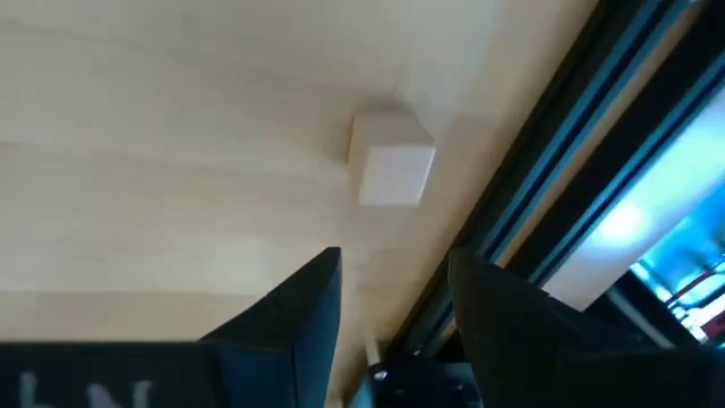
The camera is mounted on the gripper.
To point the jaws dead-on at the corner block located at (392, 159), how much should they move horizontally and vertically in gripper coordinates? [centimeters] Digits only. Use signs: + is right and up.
(0.2, 2.1)
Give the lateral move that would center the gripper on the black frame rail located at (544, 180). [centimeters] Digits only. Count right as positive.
8.4
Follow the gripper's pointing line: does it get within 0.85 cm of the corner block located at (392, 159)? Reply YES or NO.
NO
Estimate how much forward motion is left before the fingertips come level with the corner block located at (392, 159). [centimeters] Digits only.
4.8
